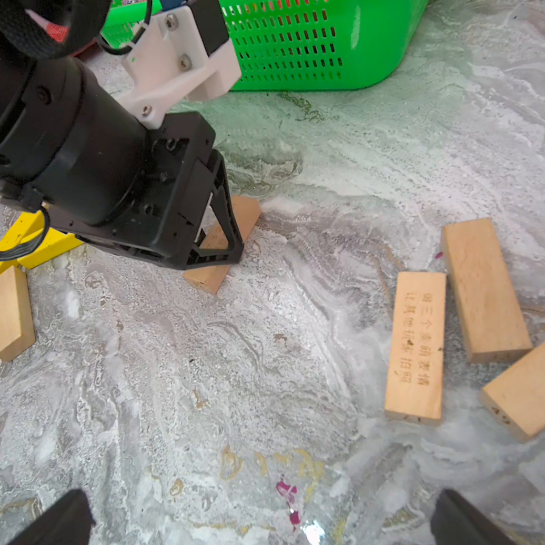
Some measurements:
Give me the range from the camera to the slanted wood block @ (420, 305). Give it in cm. 19.0 cm.
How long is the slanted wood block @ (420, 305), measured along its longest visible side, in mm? Estimated 77 mm.
